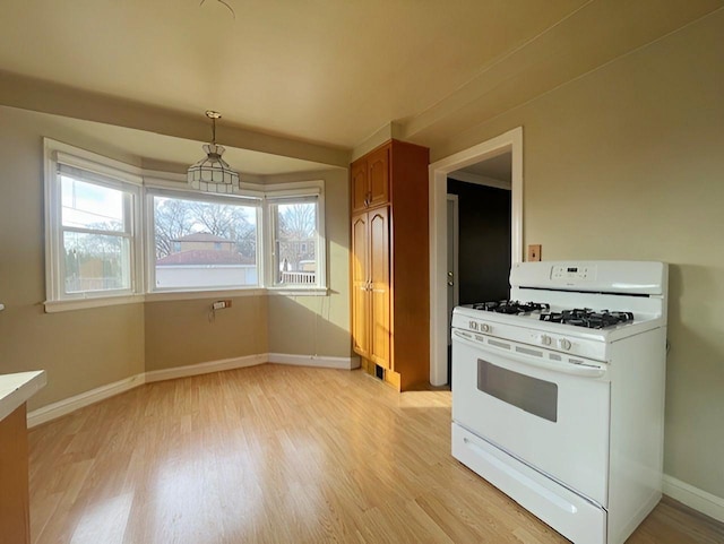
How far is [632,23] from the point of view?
1.48 metres

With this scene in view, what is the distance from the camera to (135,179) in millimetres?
3082

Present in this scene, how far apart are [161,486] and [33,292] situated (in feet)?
6.17

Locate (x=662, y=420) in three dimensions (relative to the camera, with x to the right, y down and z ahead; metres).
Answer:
(1.53, 0.75, 1.55)

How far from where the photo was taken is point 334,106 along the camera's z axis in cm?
253

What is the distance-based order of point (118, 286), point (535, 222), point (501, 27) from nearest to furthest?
point (501, 27), point (535, 222), point (118, 286)

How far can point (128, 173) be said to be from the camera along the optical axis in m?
3.02

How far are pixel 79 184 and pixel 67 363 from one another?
1.54m

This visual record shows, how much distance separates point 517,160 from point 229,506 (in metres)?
2.78

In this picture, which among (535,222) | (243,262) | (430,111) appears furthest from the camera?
(243,262)

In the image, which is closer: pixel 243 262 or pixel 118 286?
pixel 118 286

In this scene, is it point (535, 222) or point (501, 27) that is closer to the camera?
point (501, 27)

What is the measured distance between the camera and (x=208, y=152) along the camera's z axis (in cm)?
255

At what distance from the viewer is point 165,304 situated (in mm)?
3273

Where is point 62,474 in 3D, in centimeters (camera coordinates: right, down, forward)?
(-174, 118, 177)

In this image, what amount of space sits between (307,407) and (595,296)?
7.32 feet

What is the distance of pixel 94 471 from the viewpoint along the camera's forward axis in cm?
180

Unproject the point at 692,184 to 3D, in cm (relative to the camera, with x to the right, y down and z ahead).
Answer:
(162, -43, 149)

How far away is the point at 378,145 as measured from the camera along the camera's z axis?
9.77ft

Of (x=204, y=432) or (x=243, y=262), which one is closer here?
(x=204, y=432)

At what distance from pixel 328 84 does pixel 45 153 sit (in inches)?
90.2

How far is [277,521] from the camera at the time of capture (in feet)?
4.71

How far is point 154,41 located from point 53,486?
2567 mm
